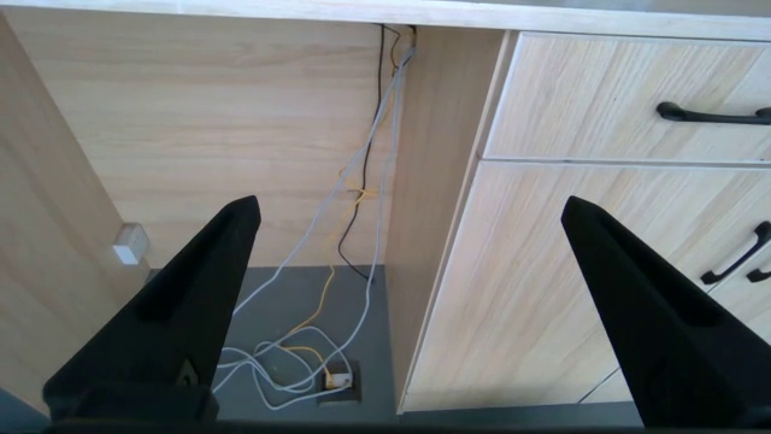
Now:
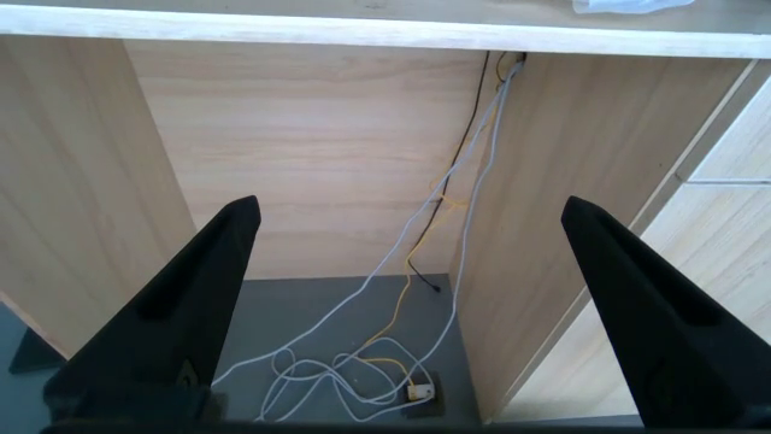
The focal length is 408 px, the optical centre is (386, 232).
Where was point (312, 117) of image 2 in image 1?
[217, 103]
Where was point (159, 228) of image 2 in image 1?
[62, 212]
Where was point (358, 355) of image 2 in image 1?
[280, 343]
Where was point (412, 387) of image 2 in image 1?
[329, 375]
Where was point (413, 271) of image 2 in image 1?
[344, 262]
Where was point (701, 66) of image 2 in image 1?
[487, 41]
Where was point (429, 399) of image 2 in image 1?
[346, 388]
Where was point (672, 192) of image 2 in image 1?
[475, 170]
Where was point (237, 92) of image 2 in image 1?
[136, 76]
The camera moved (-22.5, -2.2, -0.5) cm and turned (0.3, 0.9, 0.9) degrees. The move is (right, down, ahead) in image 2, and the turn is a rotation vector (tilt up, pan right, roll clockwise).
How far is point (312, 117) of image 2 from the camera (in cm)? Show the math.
In image 1: (217, 103)
Lens distortion: small
Without the rotation = (217, 103) rotated by (-0.3, -0.9, -0.9) degrees = (208, 107)
Parallax in x = 208 - 312 = -104 px
Pixels from centre = 208 - 386 = -178 px
Depth = (focal length * move right - pixels from centre * move ahead) / parallax = (408 * (-22.5) - (-178) * (-0.5)) / (-104) = (-9180 - 89) / (-104) = -9269 / (-104) = 89.1 cm
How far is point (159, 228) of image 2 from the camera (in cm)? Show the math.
In image 1: (62, 212)
Lens distortion: small
Without the rotation = (62, 212) rotated by (-0.3, -0.9, -0.9) degrees = (51, 219)
Parallax in x = 51 - 159 = -108 px
Pixels from centre = 51 - 386 = -335 px
Depth = (focal length * move right - pixels from centre * move ahead) / parallax = (408 * (-22.5) - (-335) * (-0.5)) / (-108) = (-9180 - 167.5) / (-108) = -9347.5 / (-108) = 86.6 cm
